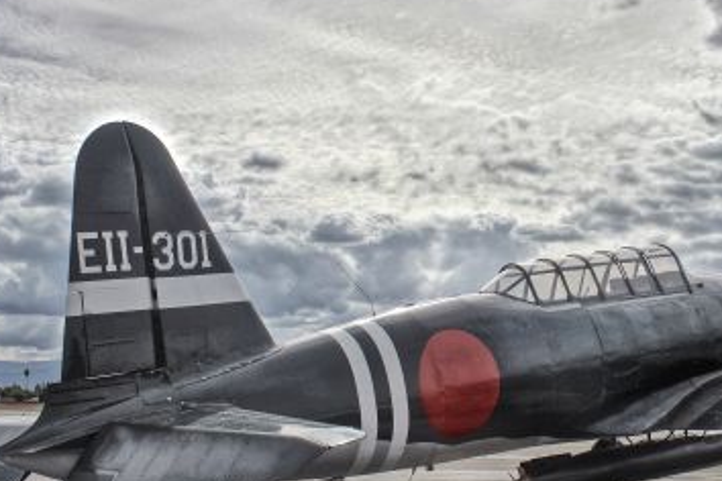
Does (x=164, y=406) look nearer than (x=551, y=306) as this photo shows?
Yes

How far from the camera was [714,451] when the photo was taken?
14.2m

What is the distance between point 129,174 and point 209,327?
5.44 feet

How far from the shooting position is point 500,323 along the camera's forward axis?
1398 centimetres

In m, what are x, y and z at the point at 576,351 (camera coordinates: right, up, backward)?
(2.68, -1.39, -14.57)

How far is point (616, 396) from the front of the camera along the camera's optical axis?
49.4 ft

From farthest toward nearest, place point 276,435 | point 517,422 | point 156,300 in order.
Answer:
point 517,422 → point 156,300 → point 276,435

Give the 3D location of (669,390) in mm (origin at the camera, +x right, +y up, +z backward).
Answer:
(4171, -2032, -15734)

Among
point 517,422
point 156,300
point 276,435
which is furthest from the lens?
point 517,422

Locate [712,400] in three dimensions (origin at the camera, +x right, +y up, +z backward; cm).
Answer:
(456, -208, -1506)

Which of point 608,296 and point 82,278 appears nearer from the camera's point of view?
point 82,278

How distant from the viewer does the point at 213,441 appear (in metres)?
9.69

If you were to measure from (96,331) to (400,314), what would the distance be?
11.8 feet

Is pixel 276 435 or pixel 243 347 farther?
pixel 243 347

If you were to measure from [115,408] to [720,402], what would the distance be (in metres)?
8.00

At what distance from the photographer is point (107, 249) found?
1125 cm

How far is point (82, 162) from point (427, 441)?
4521 millimetres

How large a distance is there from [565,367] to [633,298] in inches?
81.8

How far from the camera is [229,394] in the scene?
11.2 meters

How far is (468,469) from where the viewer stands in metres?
22.8

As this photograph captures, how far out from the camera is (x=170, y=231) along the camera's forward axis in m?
11.6

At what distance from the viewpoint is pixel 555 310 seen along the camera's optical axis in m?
14.8

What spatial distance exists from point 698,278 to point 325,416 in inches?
308
